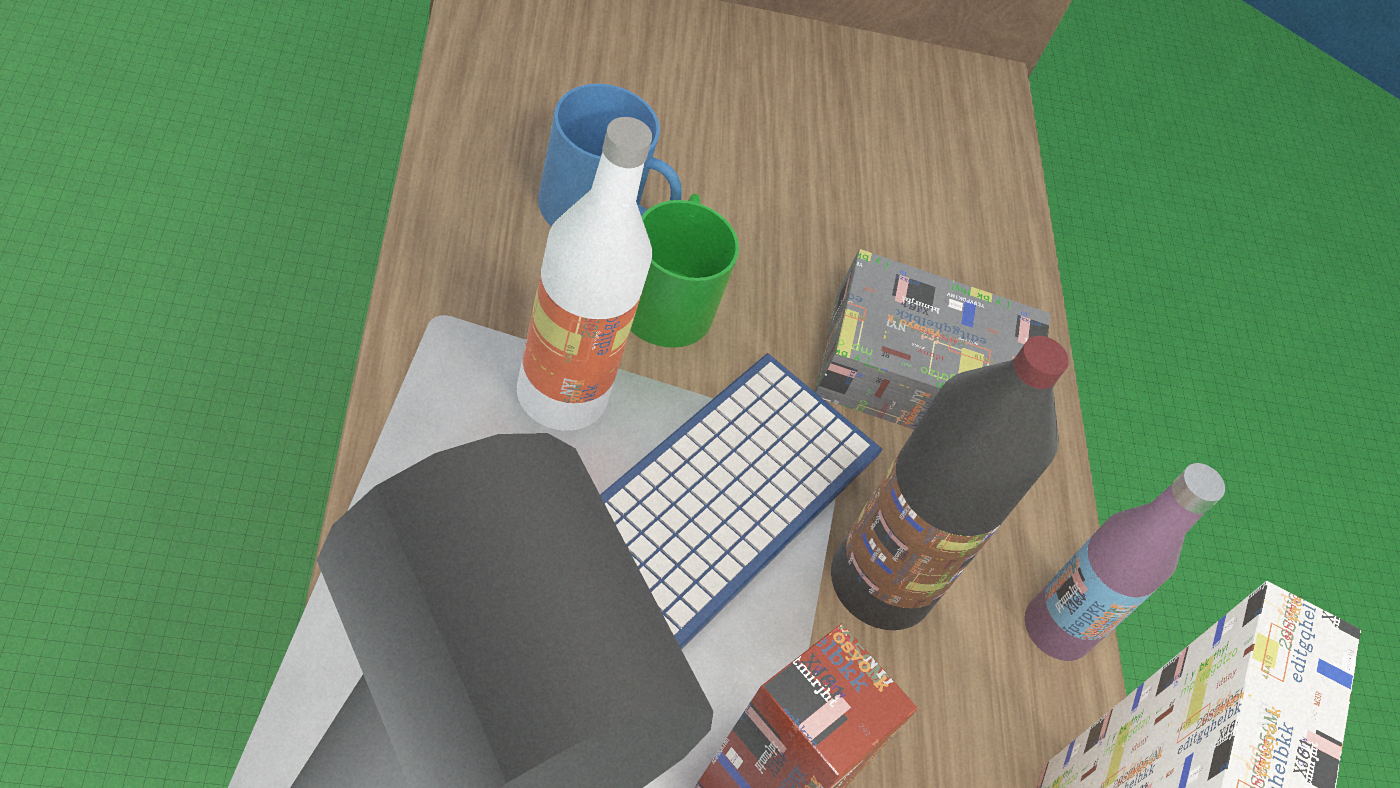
(1) Quick one: depth of the spot at pixel (865, 103) (cm)?
Solution: 144.6 cm
(2) What's the distance between the bottle at (588, 290) and the box at (813, 721) (cm)?
Solution: 34.1 cm
(3) Range to the bottle at (588, 290) (cm)?
Solution: 98.6 cm
(4) What's the depth of the box at (813, 721) in this frame (cm)?
Solution: 83.6 cm
(5) Report the depth value at the spot at pixel (667, 608). In cm, please.
Solution: 104.7 cm
(6) From the camera's viewpoint, is the spot at pixel (718, 34) closer in than the spot at pixel (1111, 567)? Reply YES or NO.
Solution: NO
(7) From the camera, how far is the spot at pixel (455, 618) (cm)?
Solution: 47.0 cm
(8) Less than 45 cm from the camera: is that where the spot at pixel (1281, 614) is? Reply YES or NO.
Solution: NO
